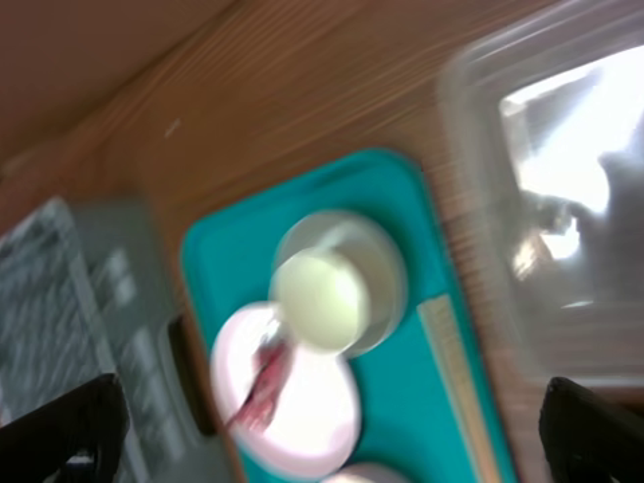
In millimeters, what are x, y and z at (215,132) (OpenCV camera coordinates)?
(-114, -117, 469)

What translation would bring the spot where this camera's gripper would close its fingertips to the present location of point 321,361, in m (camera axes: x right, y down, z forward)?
(-0.002, 0.081, 0.323)

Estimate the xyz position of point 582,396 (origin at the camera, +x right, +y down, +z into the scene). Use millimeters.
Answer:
(49, 29, 80)

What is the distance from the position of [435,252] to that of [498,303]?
0.062 metres

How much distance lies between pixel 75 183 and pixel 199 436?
1.307 feet

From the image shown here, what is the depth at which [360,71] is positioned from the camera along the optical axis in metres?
0.367

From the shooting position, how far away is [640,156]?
0.269m

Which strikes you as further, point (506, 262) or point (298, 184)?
point (298, 184)

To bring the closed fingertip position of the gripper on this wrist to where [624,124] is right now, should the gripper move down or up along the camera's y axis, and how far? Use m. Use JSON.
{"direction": "up", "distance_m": 0.109}

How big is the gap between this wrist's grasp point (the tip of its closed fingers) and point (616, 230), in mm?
272

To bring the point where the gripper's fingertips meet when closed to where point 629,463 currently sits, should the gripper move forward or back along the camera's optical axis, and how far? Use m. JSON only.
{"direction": "back", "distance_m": 0.028}

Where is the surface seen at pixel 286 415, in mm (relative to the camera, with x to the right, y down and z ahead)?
(-37, 183, 460)

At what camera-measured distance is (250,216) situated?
457 millimetres

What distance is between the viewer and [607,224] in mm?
284

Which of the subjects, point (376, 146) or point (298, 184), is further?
point (298, 184)

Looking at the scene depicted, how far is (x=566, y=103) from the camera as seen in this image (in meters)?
0.285

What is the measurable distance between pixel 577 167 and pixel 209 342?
0.416 metres

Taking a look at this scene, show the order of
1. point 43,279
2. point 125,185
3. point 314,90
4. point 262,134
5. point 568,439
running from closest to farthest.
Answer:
point 568,439, point 314,90, point 262,134, point 125,185, point 43,279

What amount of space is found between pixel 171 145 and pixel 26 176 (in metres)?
0.367

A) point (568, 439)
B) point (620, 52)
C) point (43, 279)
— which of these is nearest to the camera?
point (568, 439)

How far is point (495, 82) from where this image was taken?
0.307m

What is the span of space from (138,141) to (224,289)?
21.9cm

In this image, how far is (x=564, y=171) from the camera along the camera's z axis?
293mm

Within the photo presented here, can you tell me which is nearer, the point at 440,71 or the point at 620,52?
the point at 620,52

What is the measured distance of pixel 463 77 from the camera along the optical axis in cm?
32.1

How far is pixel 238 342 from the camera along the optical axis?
478 millimetres

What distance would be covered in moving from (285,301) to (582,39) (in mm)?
268
